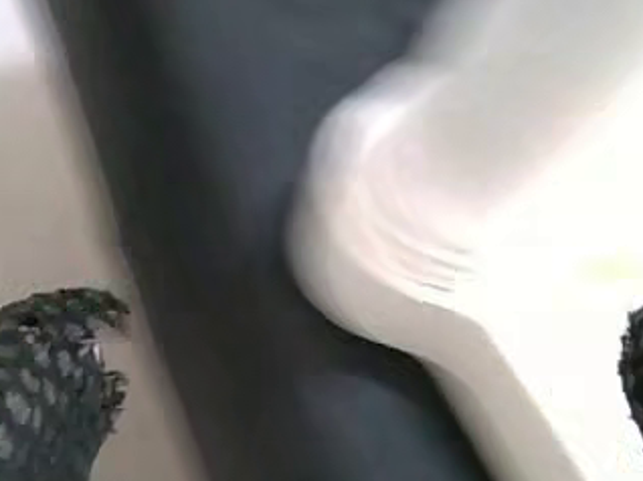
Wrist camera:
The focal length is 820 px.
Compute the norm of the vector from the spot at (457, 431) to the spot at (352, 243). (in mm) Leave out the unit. 48
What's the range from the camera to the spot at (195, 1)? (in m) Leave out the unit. 0.220
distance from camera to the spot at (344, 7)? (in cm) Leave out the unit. 22.6
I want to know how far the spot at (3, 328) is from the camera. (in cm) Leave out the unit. 8.1
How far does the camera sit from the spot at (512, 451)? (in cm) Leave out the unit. 17.8
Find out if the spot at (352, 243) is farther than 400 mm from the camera no
